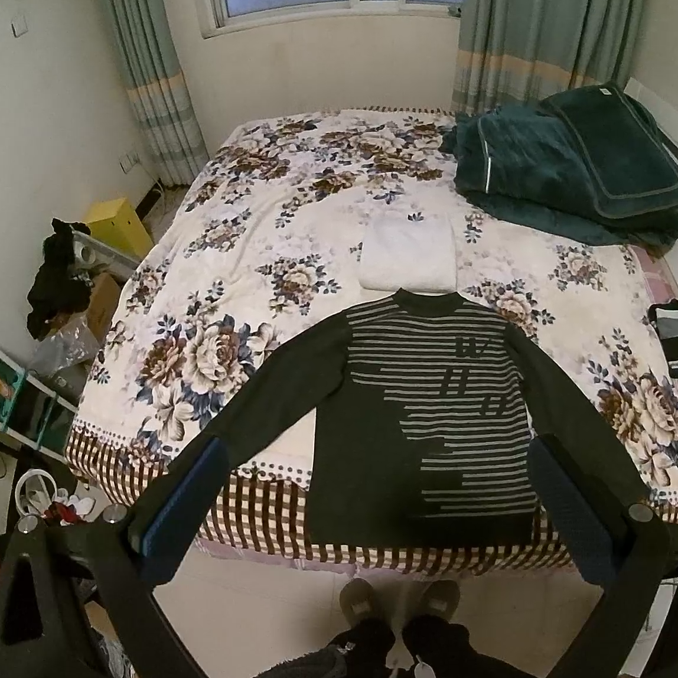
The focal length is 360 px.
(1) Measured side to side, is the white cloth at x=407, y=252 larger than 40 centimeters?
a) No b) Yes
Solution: a
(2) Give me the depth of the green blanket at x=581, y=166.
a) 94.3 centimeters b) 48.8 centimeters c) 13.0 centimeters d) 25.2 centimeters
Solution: a
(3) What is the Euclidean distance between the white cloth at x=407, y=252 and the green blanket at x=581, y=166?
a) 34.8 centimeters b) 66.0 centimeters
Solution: b
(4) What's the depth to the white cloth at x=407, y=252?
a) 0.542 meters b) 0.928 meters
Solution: b
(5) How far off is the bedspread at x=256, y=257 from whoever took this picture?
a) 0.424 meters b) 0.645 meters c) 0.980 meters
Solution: c
